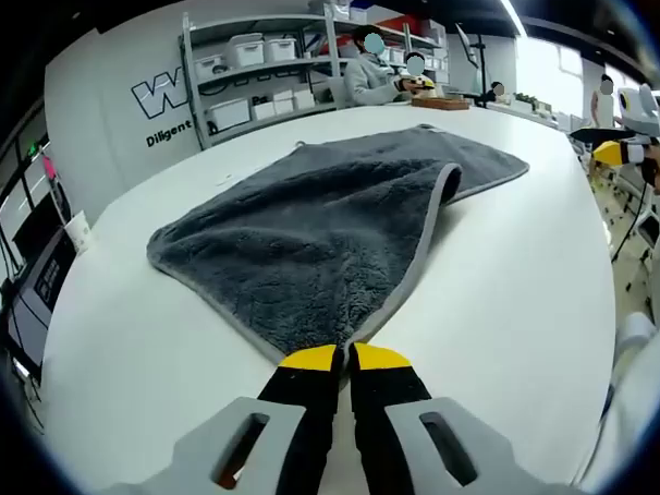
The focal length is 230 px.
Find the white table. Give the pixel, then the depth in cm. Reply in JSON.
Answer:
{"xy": [511, 308], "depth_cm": 11.8}

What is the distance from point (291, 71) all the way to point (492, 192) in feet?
10.009

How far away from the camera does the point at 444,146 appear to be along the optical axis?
0.375m

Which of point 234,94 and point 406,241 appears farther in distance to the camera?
point 234,94

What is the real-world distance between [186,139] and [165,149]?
0.271 metres

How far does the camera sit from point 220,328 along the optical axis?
5.71 inches

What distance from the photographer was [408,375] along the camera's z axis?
74 millimetres

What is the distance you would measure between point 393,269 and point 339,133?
0.517 meters

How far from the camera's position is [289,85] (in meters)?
2.367

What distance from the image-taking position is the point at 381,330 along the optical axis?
0.130 m

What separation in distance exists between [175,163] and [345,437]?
8.861ft

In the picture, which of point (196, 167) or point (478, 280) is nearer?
point (478, 280)

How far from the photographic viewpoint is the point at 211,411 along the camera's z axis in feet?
0.317

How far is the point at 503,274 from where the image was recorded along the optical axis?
141mm

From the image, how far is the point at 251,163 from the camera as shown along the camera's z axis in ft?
1.508

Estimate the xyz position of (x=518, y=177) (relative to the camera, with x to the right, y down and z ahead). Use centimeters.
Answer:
(30.7, -11.4, 26.9)

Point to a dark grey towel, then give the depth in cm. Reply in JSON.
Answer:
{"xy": [314, 228], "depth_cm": 20.5}

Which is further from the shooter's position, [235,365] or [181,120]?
[181,120]

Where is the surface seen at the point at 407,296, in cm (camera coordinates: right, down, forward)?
(5.2, 3.3, 14.6)
